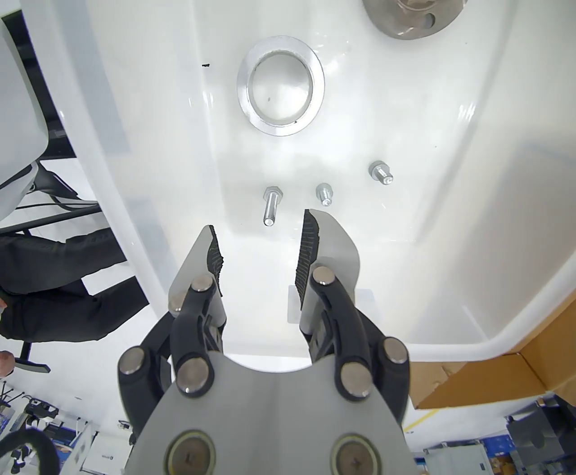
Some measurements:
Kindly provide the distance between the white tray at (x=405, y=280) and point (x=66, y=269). approximately 90.9 centimeters
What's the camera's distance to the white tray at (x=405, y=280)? approximately 22.2 centimeters
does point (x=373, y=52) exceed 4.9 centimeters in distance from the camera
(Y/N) Y
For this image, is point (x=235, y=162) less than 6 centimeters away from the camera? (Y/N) N
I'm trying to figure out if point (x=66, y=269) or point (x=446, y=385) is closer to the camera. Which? point (x=446, y=385)
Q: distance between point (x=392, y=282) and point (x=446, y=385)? approximately 20.7 centimeters
